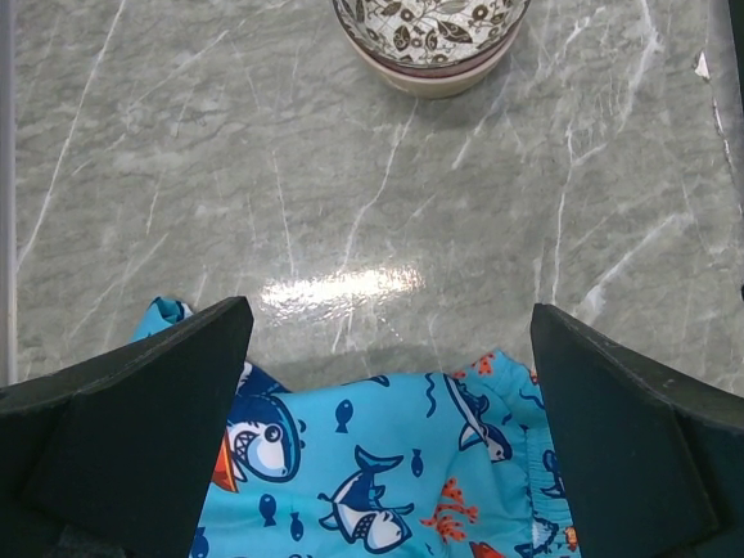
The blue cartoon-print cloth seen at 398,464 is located 15.0 cm from the end effector's fingertips.
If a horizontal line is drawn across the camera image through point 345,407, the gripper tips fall above it.
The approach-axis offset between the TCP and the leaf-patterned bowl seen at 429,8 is 25.7 cm.
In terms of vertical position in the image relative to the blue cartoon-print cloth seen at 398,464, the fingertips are further up.
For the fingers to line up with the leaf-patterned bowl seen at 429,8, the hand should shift 1.6 cm right.
